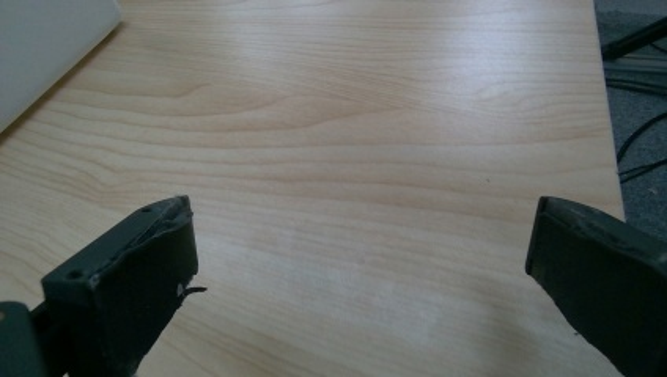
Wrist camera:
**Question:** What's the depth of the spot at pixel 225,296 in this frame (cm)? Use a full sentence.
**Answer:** The distance between the camera and the spot at pixel 225,296 comes out to 11.9 cm.

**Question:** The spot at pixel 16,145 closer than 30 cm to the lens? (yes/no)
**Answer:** yes

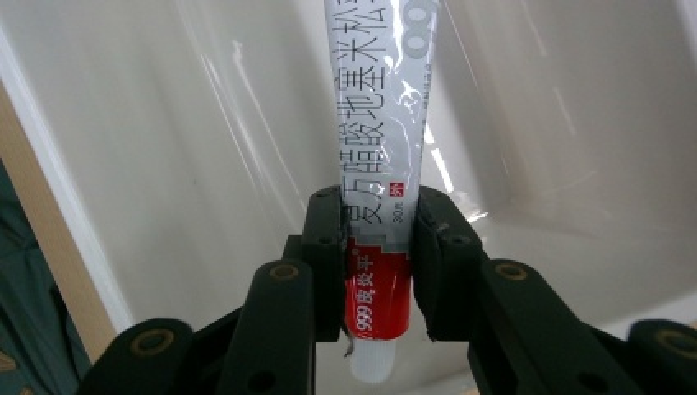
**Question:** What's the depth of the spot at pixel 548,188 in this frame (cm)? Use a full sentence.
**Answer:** The distance between the camera and the spot at pixel 548,188 comes out to 21.7 cm.

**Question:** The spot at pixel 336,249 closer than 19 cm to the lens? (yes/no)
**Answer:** yes

